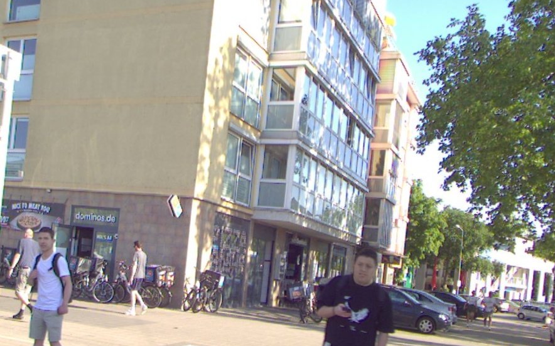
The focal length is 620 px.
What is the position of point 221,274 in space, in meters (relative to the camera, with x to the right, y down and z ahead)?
(-1.75, 3.03, 19.02)

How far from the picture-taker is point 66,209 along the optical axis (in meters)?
20.0

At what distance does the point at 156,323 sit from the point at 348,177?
1591 centimetres

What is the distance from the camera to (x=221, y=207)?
2018cm

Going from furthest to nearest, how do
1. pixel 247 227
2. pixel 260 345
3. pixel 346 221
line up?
pixel 346 221
pixel 247 227
pixel 260 345

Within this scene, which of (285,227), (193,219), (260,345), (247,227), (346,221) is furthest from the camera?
(346,221)

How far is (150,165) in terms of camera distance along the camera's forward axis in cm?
1898

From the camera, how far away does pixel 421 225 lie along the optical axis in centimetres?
5812

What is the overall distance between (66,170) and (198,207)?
4.92 m

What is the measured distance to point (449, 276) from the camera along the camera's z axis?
77.1 metres

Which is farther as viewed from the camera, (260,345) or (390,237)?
(390,237)

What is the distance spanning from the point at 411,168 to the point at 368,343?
4710cm

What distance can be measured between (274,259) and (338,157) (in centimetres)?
548

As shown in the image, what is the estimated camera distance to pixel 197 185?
18.4 metres

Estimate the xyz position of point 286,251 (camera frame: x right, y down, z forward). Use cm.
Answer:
(37, 323, 2644)

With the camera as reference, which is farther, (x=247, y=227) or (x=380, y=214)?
(x=380, y=214)

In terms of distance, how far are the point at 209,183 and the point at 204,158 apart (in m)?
0.79

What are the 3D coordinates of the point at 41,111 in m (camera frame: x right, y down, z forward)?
(-8.06, -2.07, 20.89)

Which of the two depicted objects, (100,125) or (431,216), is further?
(431,216)

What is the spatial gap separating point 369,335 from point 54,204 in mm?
17180

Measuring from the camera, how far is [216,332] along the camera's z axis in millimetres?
13659

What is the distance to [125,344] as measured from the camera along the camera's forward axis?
1073 centimetres

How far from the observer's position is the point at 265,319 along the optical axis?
1827 cm
